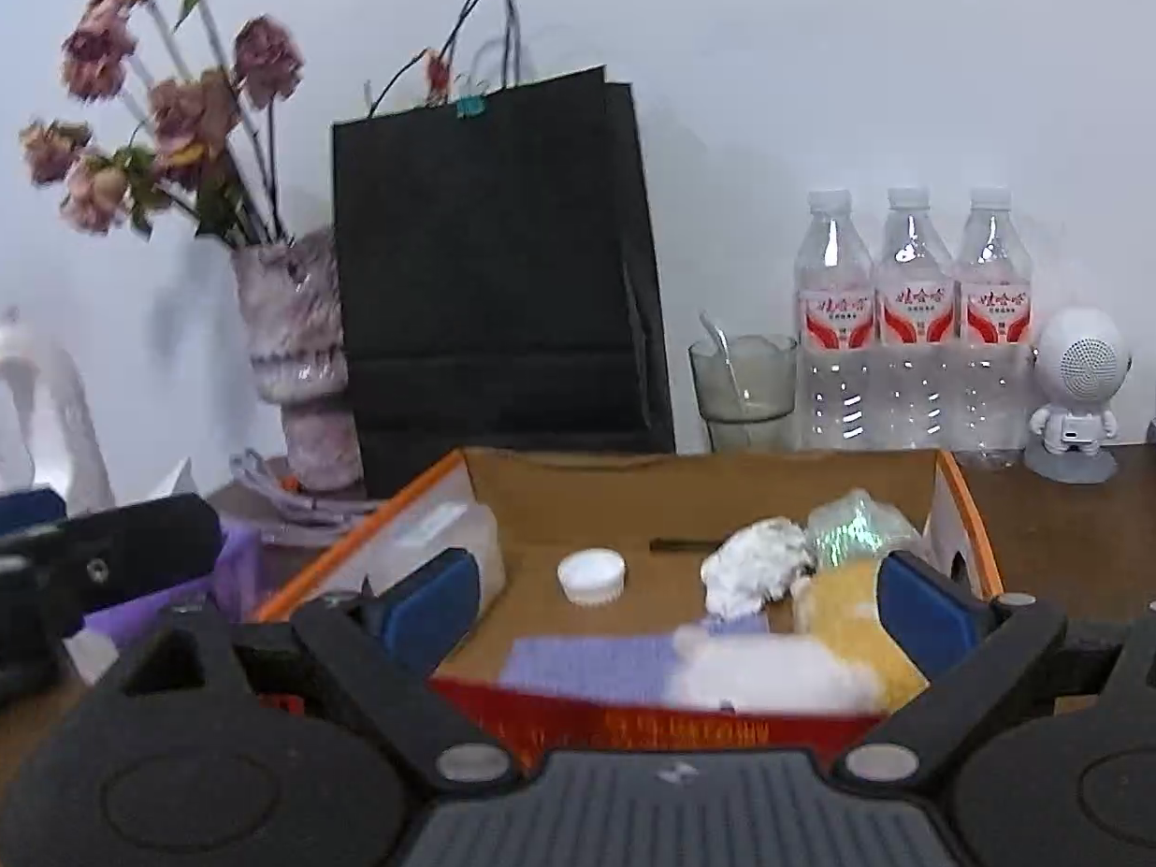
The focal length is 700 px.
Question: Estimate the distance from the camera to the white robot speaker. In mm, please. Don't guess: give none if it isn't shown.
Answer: 487

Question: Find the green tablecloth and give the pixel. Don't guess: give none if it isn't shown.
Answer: none

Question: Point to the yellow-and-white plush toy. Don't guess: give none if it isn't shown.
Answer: (857, 619)

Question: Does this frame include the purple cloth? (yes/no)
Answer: yes

